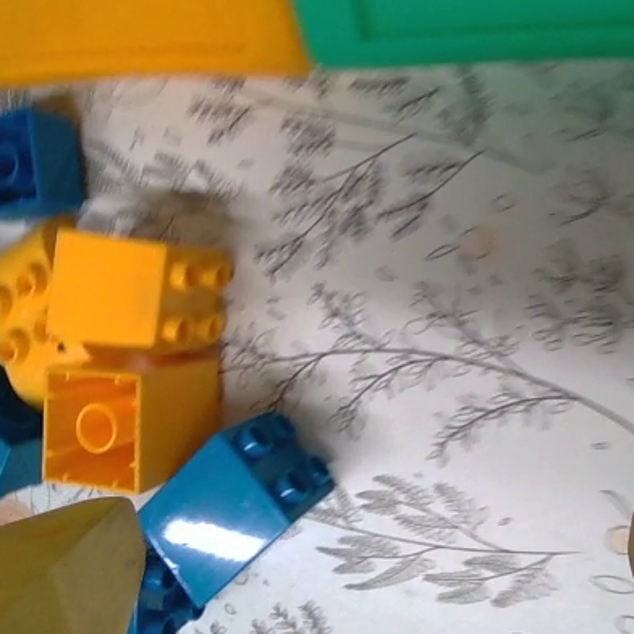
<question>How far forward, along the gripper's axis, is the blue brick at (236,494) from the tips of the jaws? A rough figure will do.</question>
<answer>About 0.06 m along the axis.</answer>
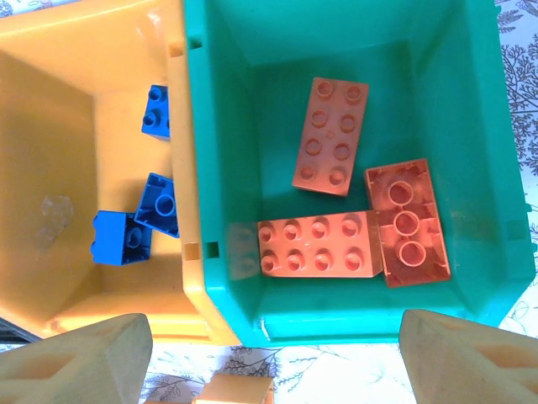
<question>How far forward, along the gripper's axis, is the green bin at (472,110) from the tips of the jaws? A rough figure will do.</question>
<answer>About 0.06 m along the axis.</answer>
